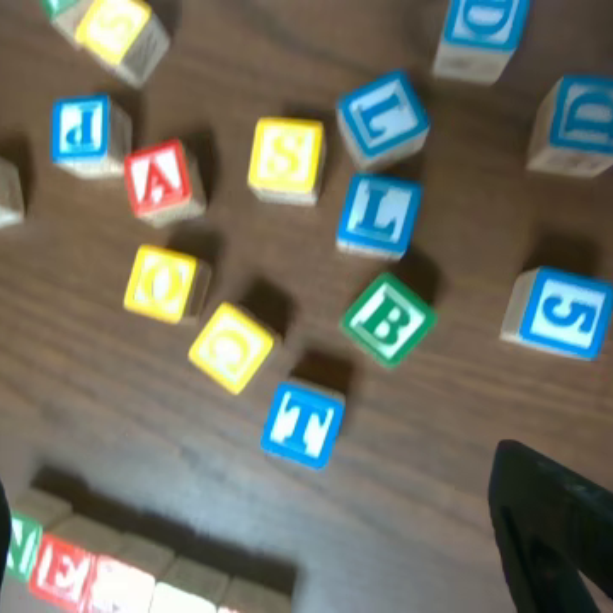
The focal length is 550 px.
Prompt: Sweeping the gripper from the image's left edge toward its right edge, which object does it meet first, the blue-bordered cube seen at (382,113) or the blue-rimmed cube seen at (586,120)?
A) the blue-rimmed cube
B) the blue-bordered cube
Response: B)

Prompt: Trading the positions of the blue-rimmed cube seen at (586,120) and the blue-bordered cube seen at (382,113), which of them, the blue-bordered cube seen at (382,113) or the blue-rimmed cube seen at (586,120), moves to the left?
A) the blue-rimmed cube
B) the blue-bordered cube
Response: A)

